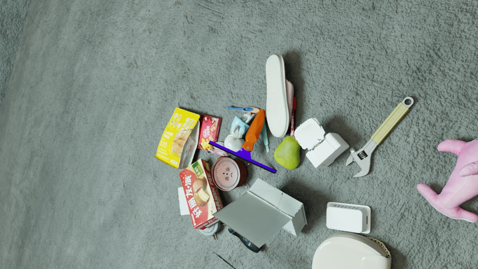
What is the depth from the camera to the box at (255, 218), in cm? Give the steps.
Opposite edges: (250, 186), (298, 234)
Actual size parallel to the image plane ≈ 19.6 cm
Apparent size = √((298 - 250)² + (234 - 186)²) = 68 px
Focal length ≈ 340 px
Distance from the camera = focal length · actual size / apparent size = 340 · 19.6 / 68 = 98.0 cm
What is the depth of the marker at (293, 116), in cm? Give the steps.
Opposite edges: (294, 96), (292, 136)
Actual size parallel to the image plane ≈ 13.0 cm
Apparent size = √((294 - 292)² + (136 - 96)²) = 40 px
Distance from the camera = focal length · actual size / apparent size = 340 · 13.0 / 40 = 110.5 cm
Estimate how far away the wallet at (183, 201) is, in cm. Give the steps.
Opposite edges: (181, 186), (185, 215)
Actual size parallel to the image plane ≈ 11.5 cm
Apparent size = √((185 - 181)² + (215 - 186)²) = 29 px
Distance from the camera = focal length · actual size / apparent size = 340 · 11.5 / 29 = 134.8 cm
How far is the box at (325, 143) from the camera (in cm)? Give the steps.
Opposite edges: (300, 124), (334, 160)
Actual size parallel to the image plane ≈ 14.9 cm
Apparent size = √((334 - 300)² + (160 - 124)²) = 50 px
Distance from the camera = focal length · actual size / apparent size = 340 · 14.9 / 50 = 101.3 cm
